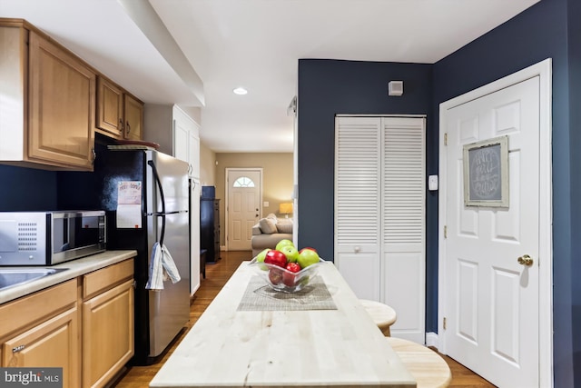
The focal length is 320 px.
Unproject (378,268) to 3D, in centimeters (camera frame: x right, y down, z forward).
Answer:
(74, 63, 270)

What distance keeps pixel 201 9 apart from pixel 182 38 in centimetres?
42

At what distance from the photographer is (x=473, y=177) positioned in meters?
2.30

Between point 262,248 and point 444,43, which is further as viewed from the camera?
point 262,248

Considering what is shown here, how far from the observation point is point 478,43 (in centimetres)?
228

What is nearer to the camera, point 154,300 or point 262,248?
point 154,300

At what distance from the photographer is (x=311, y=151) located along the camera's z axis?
2.66 metres

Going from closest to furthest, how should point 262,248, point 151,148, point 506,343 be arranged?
1. point 506,343
2. point 151,148
3. point 262,248

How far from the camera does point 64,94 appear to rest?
6.33ft

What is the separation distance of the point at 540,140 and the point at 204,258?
4.37m

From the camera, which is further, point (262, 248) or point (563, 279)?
point (262, 248)

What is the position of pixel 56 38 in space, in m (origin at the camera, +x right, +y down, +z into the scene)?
(-1.34, -0.89, 1.83)

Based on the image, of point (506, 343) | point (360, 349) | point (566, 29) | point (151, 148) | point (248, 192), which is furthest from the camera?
point (248, 192)

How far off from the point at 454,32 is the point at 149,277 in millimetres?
2789

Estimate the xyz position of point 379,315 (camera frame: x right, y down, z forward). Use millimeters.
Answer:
(452, 621, 1625)

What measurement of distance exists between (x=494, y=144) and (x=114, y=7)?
92.9 inches

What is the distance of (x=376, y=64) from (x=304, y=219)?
1448mm

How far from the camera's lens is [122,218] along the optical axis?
232cm

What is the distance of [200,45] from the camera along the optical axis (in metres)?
2.42

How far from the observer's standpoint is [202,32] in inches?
87.5

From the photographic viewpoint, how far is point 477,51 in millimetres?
2297

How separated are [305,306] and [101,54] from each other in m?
2.03

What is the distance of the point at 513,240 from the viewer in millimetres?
2014
